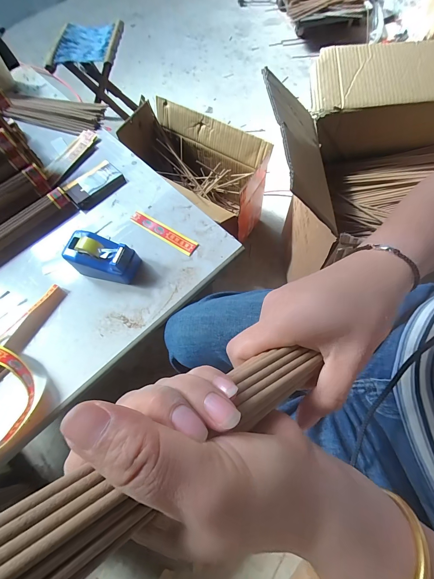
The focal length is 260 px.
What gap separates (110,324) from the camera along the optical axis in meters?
0.398

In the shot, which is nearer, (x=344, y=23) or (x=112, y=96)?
(x=112, y=96)

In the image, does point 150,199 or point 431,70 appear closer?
point 150,199

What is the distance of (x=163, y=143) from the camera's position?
2.712 ft

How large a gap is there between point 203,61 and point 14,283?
4.879 feet

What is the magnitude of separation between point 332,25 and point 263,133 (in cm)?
69.0

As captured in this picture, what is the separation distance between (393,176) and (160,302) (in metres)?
0.613

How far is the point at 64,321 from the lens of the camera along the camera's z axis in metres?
0.406

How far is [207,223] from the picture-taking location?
1.493 ft

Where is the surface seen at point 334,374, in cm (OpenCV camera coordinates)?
(7.1, 5.1, 15.9)

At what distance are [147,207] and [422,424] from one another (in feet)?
1.601

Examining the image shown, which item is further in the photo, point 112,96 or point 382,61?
point 112,96

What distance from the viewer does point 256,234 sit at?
36.81 inches

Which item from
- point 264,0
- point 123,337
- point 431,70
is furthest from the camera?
point 264,0

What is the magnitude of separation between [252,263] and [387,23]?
4.861 ft

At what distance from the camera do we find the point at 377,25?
1303 millimetres

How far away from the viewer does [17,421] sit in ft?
1.113

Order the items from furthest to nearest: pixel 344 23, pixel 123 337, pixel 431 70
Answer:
pixel 344 23, pixel 431 70, pixel 123 337

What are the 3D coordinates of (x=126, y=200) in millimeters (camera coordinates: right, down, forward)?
(-167, -164, 485)

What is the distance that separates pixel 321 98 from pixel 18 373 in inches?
29.23

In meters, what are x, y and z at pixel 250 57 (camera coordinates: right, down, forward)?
(0.170, -1.172, 1.334)

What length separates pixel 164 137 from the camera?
0.835 m

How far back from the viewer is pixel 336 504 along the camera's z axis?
0.383 ft
